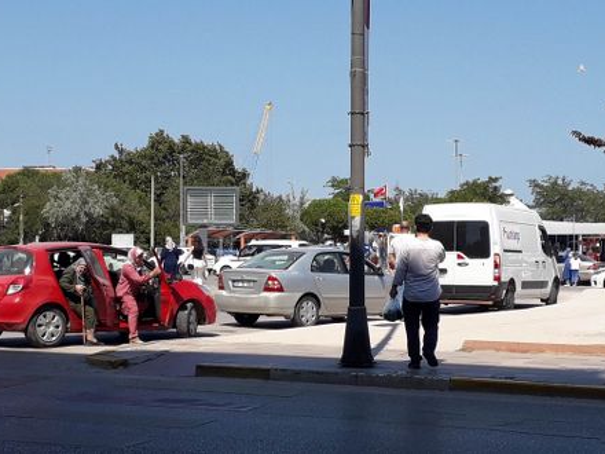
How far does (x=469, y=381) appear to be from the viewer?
35.9ft

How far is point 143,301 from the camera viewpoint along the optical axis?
16211 millimetres

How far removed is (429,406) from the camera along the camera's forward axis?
32.8 ft

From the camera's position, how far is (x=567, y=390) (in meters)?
10.5

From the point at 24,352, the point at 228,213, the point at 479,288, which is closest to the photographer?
the point at 24,352

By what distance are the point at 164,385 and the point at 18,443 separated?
11.9 feet

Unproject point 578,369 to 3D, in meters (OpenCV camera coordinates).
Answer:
(3.16, 1.63, 11.92)

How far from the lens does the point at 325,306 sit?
1948 cm

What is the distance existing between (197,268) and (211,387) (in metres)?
22.6

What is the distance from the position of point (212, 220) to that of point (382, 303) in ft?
103

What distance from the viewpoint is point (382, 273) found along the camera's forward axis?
20891 mm

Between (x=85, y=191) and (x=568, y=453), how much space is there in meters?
72.7

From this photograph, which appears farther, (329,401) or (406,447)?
(329,401)

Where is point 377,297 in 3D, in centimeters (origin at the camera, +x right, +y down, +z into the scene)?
(149, 141, 2057)

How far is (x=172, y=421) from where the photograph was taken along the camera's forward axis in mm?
9048

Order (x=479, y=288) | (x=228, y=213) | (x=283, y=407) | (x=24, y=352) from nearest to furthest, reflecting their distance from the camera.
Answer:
(x=283, y=407) < (x=24, y=352) < (x=479, y=288) < (x=228, y=213)

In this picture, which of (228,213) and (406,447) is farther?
(228,213)

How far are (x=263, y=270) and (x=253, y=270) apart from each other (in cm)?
20

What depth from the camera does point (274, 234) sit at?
7079 centimetres

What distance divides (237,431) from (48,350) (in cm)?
717

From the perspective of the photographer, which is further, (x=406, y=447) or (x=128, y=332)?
(x=128, y=332)

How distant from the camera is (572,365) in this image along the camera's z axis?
40.5 ft

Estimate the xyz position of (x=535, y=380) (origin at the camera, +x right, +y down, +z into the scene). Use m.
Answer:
(2.44, 1.61, 10.87)
